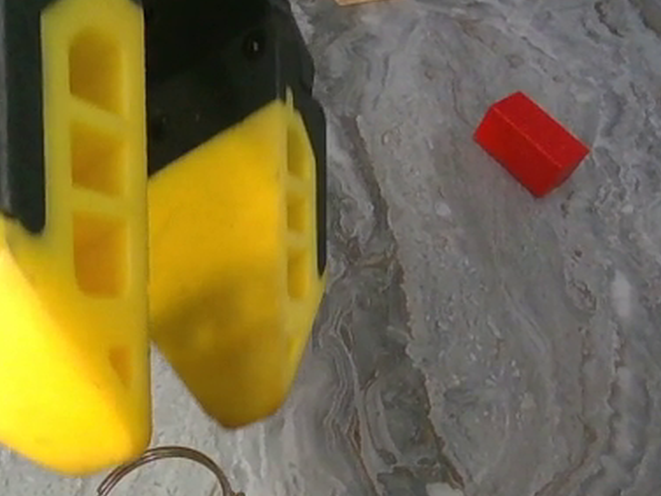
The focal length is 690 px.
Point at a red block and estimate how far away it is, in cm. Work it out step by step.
Location: (518, 134)
Edges: (489, 109), (566, 176)
Apparent span = sqrt((566 - 489)^2 + (176 - 109)^2) = 102 px
Real span ≈ 6.3 cm
Depth = focal length * real span / apparent span = 690 * 6.3 / 102 = 42.6 cm
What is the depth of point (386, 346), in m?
0.360
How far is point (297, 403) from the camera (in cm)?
33.7
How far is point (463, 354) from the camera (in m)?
0.364
